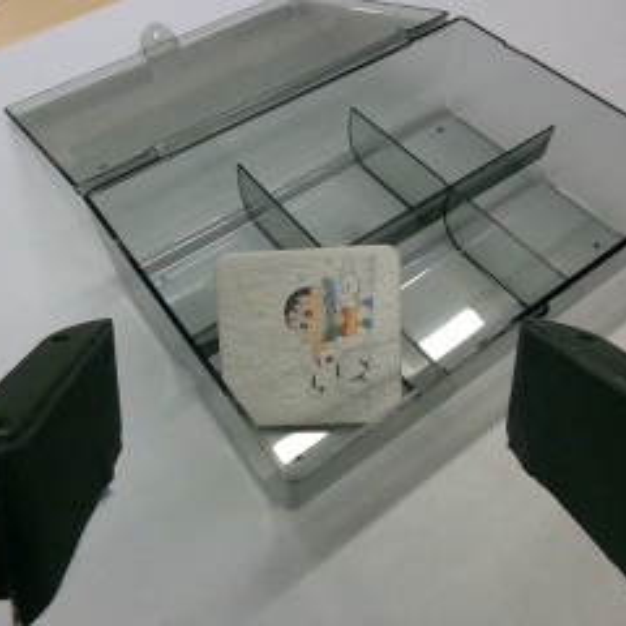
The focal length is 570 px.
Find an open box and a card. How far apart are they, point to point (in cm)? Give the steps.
Open box: pixel (616, 144), depth: about 21.8 cm
Card: pixel (311, 337), depth: about 18.1 cm
Gap in the image plane: about 14.2 cm
Depth gap = 21.8 - 18.1 = 3.7 cm
Total distance = sqrt(gap in the image plane^2 + depth gap^2) = sqrt(14.2^2 + 3.7^2) = 14.7 cm
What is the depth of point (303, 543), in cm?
17.5
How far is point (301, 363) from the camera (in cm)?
18.3
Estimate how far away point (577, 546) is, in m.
0.17
